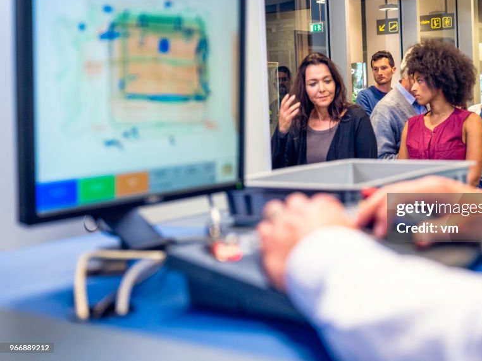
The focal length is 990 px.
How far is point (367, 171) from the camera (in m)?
1.563
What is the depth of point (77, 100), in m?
1.220
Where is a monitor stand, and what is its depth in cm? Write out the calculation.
Pixel: (134, 231)
Opposite edges: (97, 215), (166, 246)
Size in pixels = sqrt((166 - 97)^2 + (246 - 215)^2) = 76 px
Physical size: about 10.2 cm
Depth = focal length * physical size / size in pixels = 990 * 10.2 / 76 = 132.9 cm
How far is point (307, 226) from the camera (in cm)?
106.7
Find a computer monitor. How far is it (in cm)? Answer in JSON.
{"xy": [123, 83], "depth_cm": 126.1}
